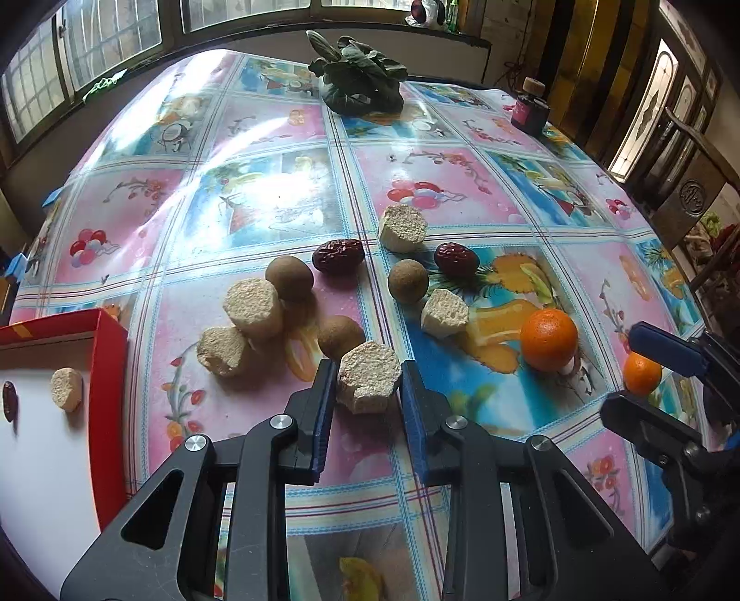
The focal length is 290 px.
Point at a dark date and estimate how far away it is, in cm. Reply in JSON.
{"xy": [337, 257], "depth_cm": 15.5}
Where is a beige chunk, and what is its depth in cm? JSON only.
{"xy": [368, 374], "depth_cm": 11.1}
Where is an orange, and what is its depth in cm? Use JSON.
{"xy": [548, 336], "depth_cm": 12.1}
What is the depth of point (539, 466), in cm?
5.6
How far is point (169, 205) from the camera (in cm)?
19.8
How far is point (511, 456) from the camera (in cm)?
6.5
